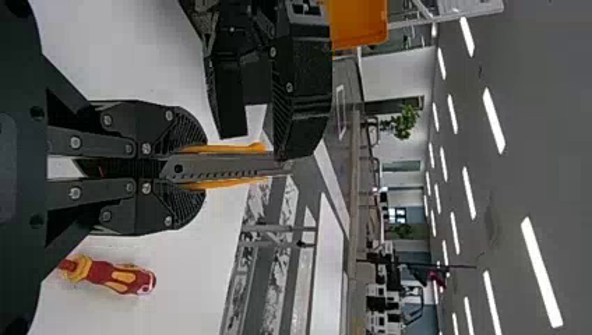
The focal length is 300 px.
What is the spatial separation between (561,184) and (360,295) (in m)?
5.239

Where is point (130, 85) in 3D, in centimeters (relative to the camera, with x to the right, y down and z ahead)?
(-22.2, -10.5, 39.3)

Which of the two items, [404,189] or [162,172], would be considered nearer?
[162,172]

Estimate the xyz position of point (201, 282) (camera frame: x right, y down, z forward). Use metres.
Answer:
(-0.165, 0.195, 0.505)

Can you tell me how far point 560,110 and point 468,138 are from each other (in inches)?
142.30

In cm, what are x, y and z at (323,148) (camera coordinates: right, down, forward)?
(36.4, -28.4, 491.7)

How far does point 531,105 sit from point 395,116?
5.358 meters

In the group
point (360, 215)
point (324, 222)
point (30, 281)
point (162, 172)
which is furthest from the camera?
point (360, 215)

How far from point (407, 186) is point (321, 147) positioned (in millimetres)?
6848

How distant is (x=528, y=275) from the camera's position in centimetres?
402.1

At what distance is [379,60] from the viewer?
8299 mm

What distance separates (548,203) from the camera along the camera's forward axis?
342.7cm

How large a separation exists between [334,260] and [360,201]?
20.798 ft

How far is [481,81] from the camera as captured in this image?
5635mm

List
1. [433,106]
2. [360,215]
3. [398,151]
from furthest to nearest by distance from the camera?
[398,151] > [433,106] > [360,215]

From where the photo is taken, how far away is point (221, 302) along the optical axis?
55.7cm

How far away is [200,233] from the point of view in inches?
20.06

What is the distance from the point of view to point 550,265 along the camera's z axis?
11.170 feet

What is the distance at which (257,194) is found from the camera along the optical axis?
2.488 meters

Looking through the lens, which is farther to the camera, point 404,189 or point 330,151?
point 404,189

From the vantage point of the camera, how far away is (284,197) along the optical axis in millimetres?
3055

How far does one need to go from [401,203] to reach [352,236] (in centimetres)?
488.9
